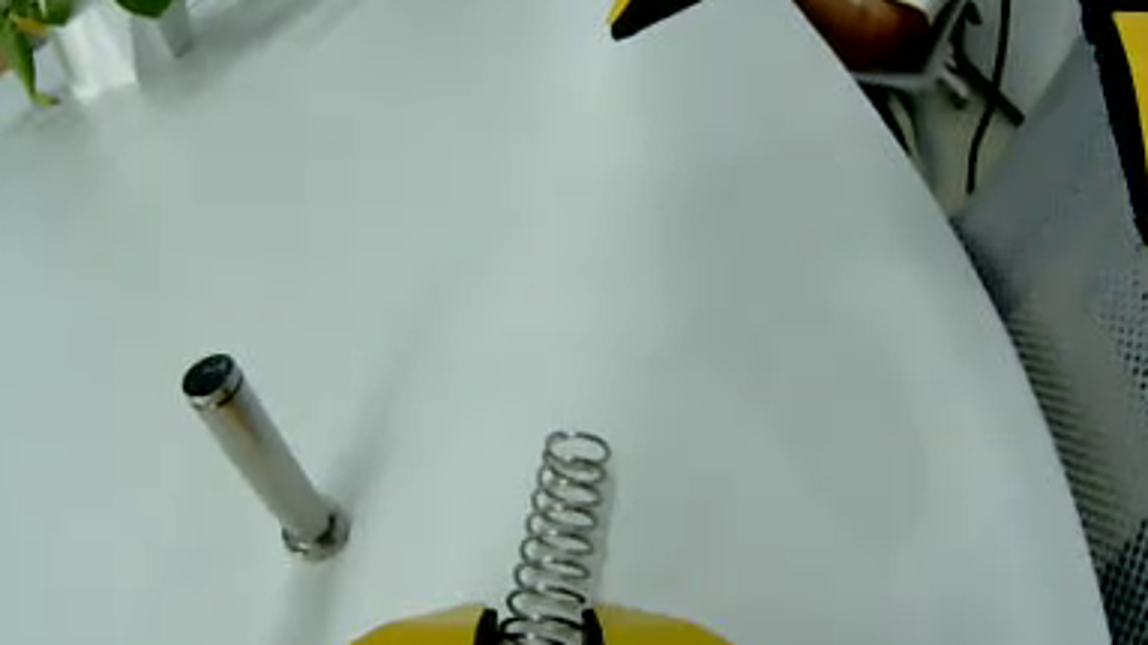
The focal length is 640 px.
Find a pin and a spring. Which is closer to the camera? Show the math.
Pin: pixel (259, 454), depth: about 11.7 cm
Spring: pixel (559, 532), depth: about 14.0 cm
Compare the depths: 11.7 < 14.0
Answer: pin
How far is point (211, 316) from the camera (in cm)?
20.9
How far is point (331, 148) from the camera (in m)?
0.29
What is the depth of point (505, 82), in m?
0.33
